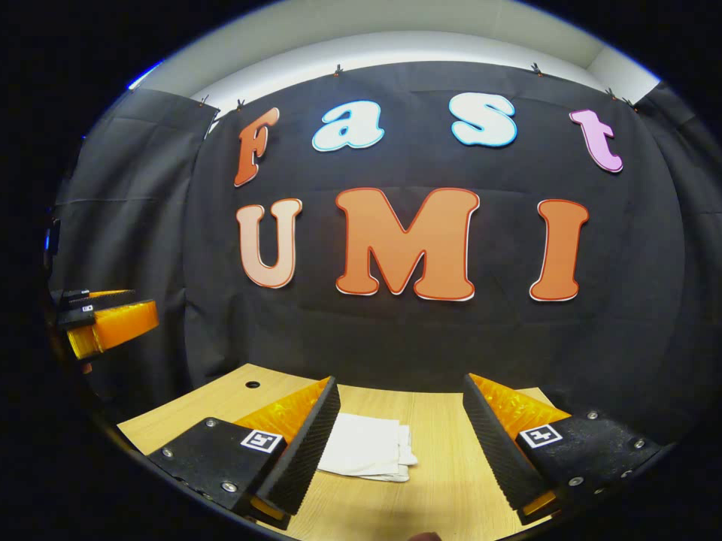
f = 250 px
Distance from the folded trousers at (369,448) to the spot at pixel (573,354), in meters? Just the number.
0.673

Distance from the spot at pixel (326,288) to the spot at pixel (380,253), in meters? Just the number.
0.194

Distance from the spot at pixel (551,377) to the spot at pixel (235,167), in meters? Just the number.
1.369

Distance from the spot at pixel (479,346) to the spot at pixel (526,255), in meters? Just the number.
0.307

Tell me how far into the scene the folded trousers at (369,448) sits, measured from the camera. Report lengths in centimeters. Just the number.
38.6

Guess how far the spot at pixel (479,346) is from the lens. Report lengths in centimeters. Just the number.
57.3

